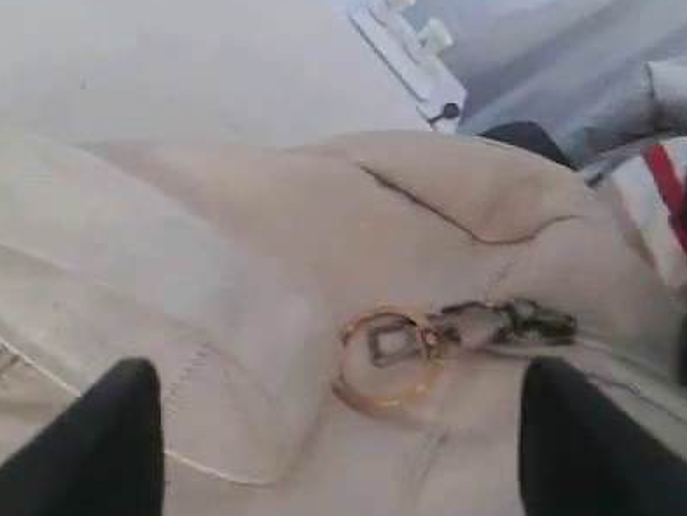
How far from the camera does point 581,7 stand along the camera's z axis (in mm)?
2842

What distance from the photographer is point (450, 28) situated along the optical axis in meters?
3.202

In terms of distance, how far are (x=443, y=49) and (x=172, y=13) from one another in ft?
9.418

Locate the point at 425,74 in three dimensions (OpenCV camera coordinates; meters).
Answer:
(0.298, -0.665, 3.080)

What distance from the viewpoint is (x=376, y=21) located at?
9.818 feet

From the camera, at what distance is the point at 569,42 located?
2.997m

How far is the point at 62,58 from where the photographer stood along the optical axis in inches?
16.48

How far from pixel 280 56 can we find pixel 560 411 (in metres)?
0.507

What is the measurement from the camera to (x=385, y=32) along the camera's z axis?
301.0 cm

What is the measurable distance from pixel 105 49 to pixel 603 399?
1.308ft

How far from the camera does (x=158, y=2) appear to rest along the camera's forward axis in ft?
1.657

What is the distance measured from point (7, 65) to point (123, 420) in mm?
332

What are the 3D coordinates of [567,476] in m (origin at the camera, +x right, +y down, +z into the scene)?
(0.026, 0.025, 0.103)

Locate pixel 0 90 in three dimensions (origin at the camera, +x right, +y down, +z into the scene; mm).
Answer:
(-153, -75, 379)

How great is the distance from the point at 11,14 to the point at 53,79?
0.124 feet

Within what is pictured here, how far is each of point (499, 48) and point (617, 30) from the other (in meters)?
0.445

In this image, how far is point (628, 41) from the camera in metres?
2.807

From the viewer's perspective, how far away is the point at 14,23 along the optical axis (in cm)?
40.6
